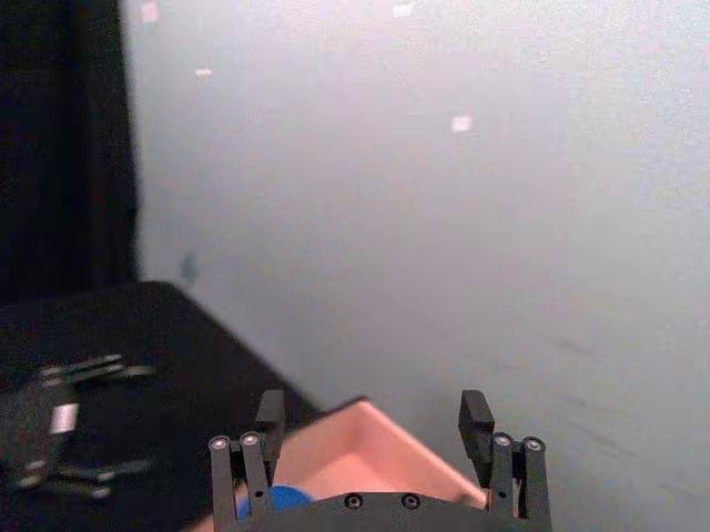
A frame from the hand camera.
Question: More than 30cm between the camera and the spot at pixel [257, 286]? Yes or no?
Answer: yes

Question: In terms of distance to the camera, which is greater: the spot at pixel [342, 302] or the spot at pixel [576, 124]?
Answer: the spot at pixel [342, 302]

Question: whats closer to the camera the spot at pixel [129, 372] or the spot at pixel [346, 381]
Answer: the spot at pixel [129, 372]

